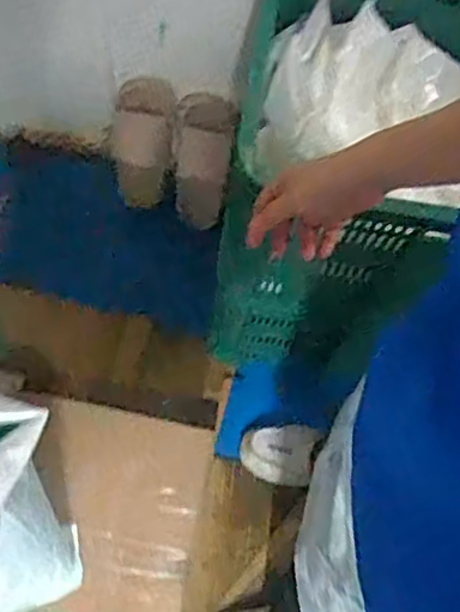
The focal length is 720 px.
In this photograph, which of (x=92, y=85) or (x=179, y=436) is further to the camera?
(x=92, y=85)

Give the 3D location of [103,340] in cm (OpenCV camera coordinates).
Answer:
(-23.7, 6.5, 132.9)

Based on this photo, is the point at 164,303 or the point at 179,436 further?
the point at 164,303

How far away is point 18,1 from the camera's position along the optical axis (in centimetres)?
120.5

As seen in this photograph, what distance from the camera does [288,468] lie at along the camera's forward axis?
1.205 m

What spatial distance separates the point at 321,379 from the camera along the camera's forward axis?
1252 millimetres

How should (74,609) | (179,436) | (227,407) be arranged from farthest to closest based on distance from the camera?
(227,407)
(179,436)
(74,609)

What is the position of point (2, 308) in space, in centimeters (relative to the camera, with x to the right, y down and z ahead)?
(-40.0, 0.4, 124.5)

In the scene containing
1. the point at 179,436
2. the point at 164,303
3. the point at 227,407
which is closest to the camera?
the point at 179,436

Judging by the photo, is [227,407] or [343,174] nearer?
[343,174]

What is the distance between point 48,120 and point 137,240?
31.4 centimetres

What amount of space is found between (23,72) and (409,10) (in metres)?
0.707

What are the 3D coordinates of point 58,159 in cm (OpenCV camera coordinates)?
(-30.4, -25.8, 126.5)

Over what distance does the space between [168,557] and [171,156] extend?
0.786 meters

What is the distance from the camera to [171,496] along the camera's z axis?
686 millimetres

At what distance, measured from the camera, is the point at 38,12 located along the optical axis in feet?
4.001

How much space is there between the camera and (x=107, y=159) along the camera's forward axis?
1.260m

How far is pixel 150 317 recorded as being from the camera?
1.356m

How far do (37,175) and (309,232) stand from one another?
76.0cm

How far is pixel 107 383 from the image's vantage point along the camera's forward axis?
4.340 feet

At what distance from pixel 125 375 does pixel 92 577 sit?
0.716 meters

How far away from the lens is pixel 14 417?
492 millimetres

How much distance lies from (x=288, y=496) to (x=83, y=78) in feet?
2.750
